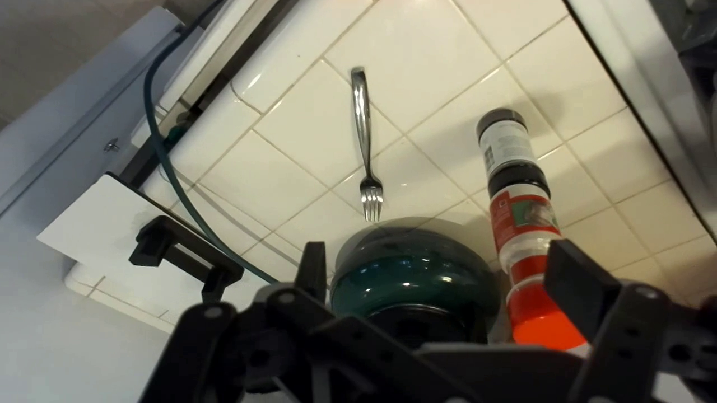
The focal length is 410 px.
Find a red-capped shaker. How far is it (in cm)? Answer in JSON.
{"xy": [526, 223], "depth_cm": 27.6}
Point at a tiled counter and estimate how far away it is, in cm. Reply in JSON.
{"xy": [415, 45], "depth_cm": 34.8}
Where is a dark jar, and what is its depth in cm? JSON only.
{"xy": [507, 146], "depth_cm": 33.8}
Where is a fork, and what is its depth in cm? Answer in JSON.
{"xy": [363, 129], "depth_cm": 40.2}
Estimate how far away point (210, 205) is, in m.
0.505
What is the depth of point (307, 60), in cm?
36.6
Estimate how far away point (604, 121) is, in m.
0.380
